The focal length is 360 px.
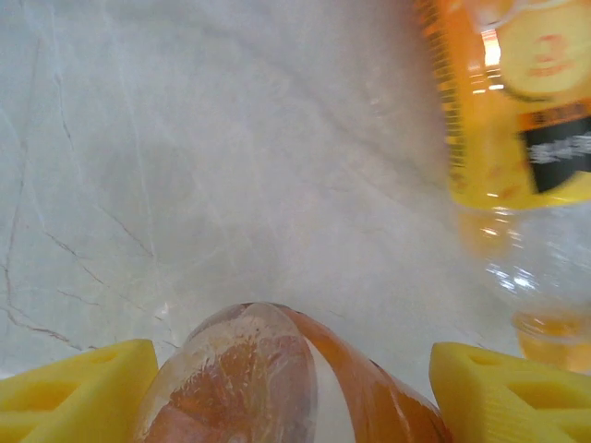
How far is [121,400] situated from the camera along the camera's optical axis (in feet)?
0.24

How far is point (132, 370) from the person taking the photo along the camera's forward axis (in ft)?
0.26

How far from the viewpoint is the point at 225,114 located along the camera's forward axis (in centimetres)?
12.9

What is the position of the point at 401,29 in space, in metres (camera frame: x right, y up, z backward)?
(0.046, 0.080, -0.150)

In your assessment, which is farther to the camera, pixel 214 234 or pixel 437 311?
pixel 437 311

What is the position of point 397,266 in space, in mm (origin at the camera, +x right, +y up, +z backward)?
(48, -20, -163)

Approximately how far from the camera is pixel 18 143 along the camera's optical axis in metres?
0.11

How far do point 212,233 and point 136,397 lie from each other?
63mm

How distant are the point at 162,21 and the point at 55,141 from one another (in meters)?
0.05

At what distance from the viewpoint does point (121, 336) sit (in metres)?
0.12

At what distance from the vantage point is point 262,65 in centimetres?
13.1

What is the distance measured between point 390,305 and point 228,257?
0.08 metres

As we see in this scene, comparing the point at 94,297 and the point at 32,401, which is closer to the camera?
the point at 32,401

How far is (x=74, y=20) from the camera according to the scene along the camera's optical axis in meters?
0.11

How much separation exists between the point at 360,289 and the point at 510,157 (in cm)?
7.6

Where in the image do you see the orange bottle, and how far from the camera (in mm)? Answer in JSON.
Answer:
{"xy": [517, 102], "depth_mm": 116}

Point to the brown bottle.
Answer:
(278, 378)

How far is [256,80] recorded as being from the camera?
5.16 inches

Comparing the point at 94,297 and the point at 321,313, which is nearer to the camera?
the point at 94,297
